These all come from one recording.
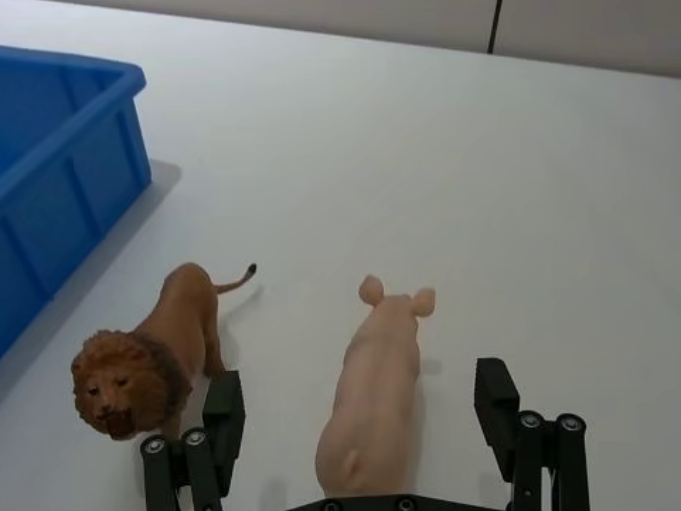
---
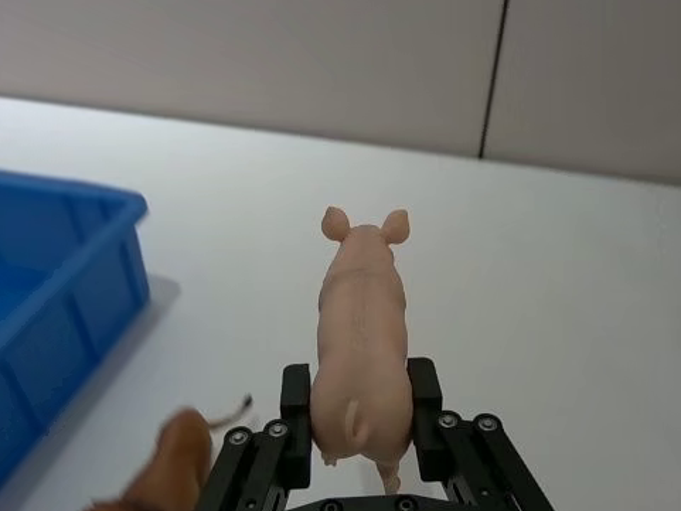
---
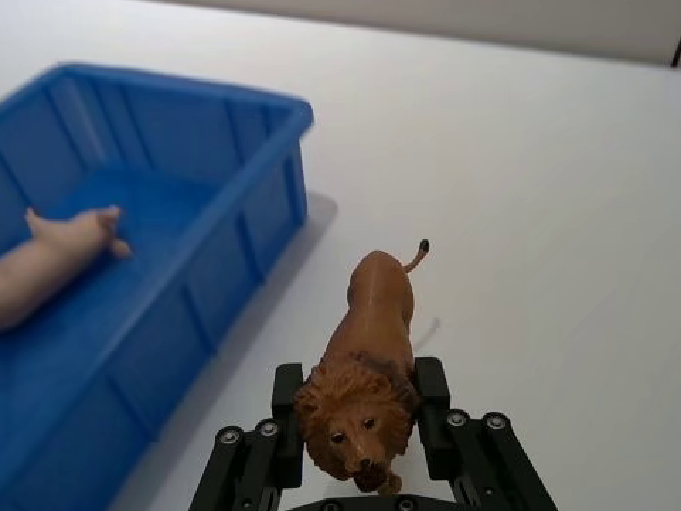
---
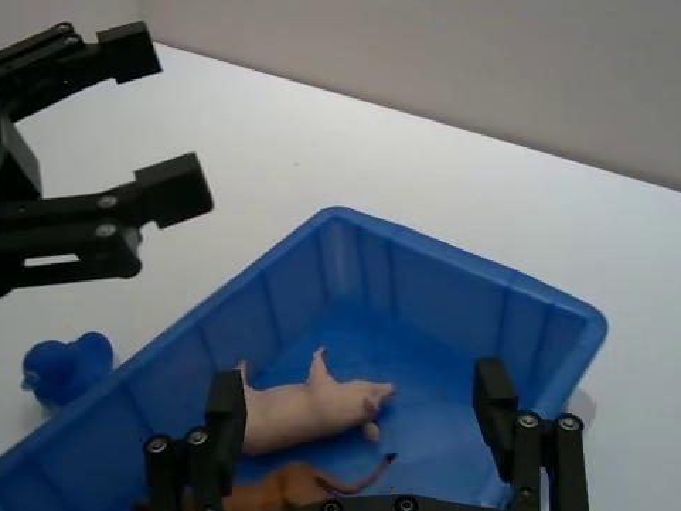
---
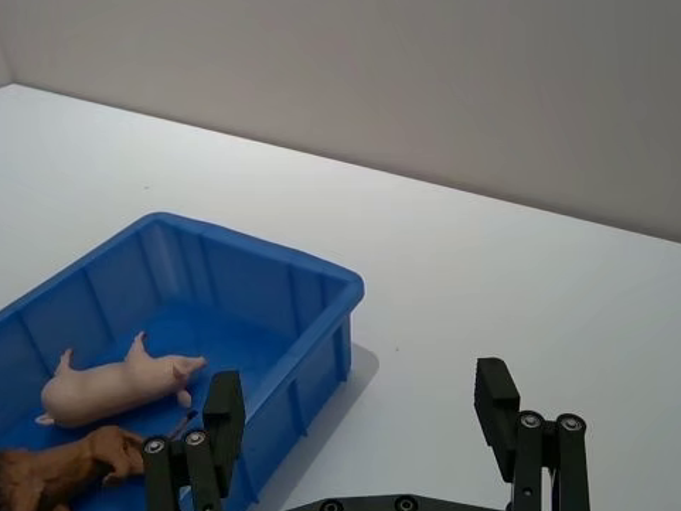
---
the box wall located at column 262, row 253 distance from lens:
36 cm
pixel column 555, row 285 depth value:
42 cm
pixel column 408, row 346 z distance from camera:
38 cm
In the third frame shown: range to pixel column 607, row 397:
24 cm
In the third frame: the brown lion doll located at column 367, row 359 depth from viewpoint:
16 cm
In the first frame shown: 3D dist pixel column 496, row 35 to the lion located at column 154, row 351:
42 cm
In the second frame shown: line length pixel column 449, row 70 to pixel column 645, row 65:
15 cm
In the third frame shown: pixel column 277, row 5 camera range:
54 cm
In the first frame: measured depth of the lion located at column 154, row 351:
18 cm
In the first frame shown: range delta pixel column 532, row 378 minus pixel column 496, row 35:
-23 cm
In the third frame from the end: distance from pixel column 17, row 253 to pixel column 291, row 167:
15 cm
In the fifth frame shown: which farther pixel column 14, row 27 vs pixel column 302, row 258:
pixel column 14, row 27
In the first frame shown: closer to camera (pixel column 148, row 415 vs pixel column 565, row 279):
pixel column 148, row 415
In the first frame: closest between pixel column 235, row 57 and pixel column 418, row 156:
pixel column 418, row 156
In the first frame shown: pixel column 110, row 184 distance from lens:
31 cm
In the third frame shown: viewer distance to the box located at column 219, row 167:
34 cm
